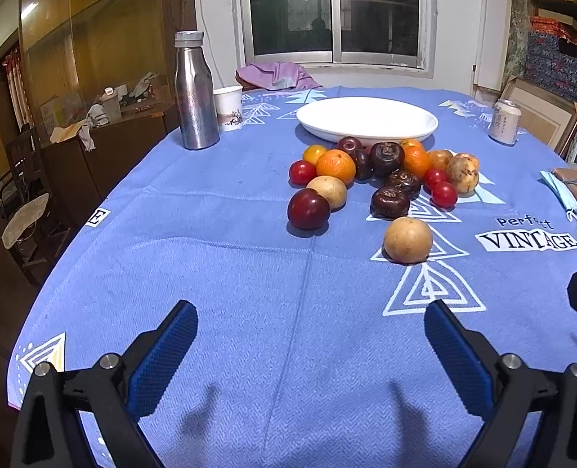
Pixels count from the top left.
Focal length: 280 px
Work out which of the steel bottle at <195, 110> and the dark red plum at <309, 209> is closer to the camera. the dark red plum
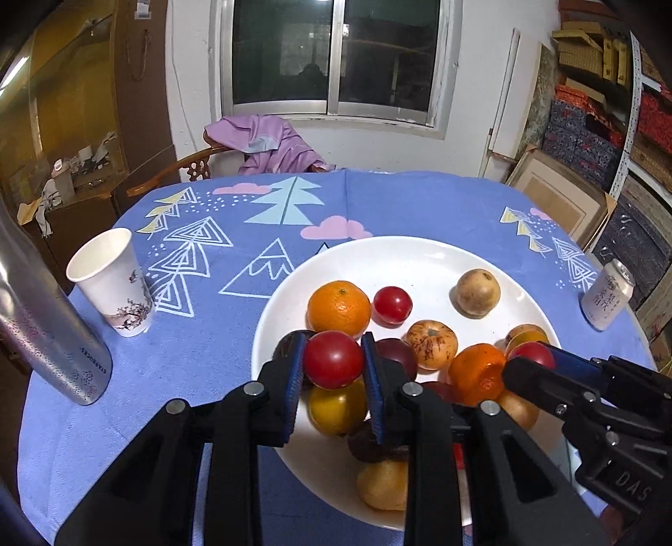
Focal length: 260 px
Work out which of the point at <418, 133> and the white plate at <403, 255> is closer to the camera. the white plate at <403, 255>
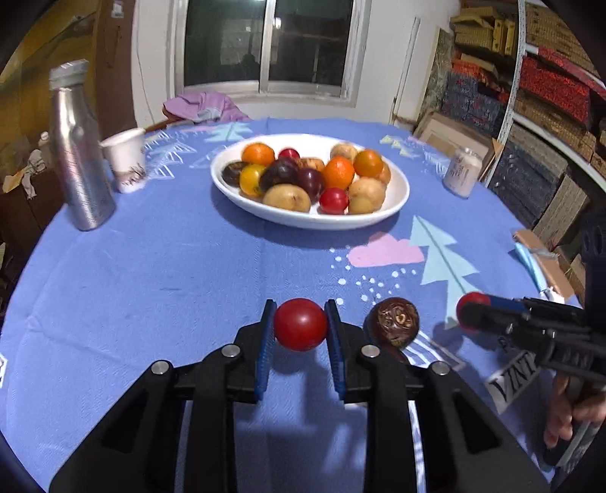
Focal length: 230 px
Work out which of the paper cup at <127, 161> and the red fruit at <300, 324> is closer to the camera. the red fruit
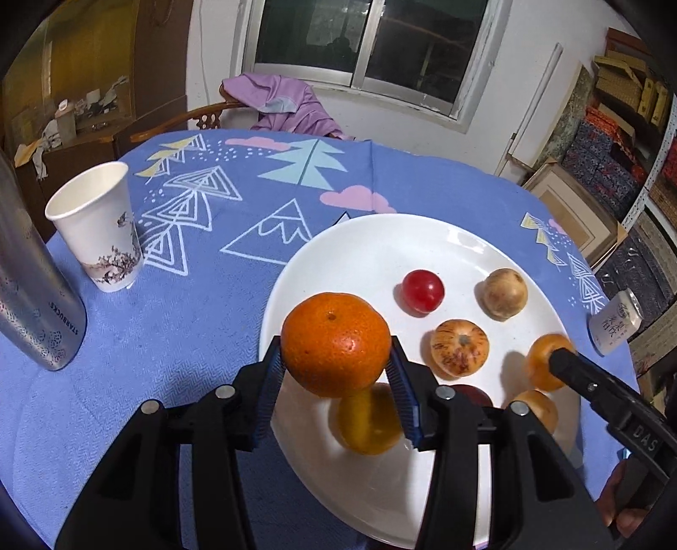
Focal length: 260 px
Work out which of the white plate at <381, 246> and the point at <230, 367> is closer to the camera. the point at <230, 367>
